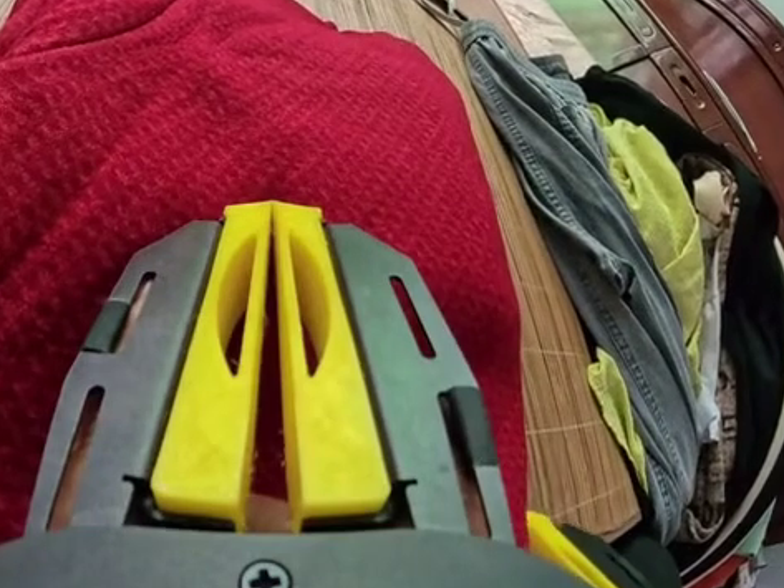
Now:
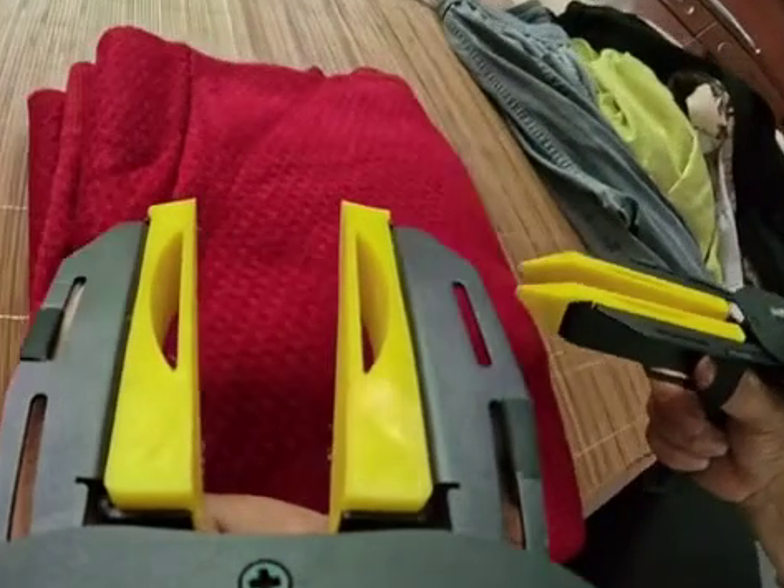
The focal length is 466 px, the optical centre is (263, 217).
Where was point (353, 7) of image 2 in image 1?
[382, 14]
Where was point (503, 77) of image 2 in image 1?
[518, 118]
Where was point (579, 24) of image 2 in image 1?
[597, 89]
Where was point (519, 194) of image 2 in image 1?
[516, 237]
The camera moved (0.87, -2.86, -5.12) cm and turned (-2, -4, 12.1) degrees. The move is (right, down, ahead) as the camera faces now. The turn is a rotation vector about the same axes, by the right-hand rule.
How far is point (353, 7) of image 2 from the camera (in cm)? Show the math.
In image 1: (382, 14)
Lens distortion: too large to triangulate
Estimated depth ≈ 62.0 cm
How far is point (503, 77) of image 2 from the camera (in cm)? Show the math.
In image 1: (518, 118)
Lens distortion: too large to triangulate
Estimated depth ≈ 59.6 cm
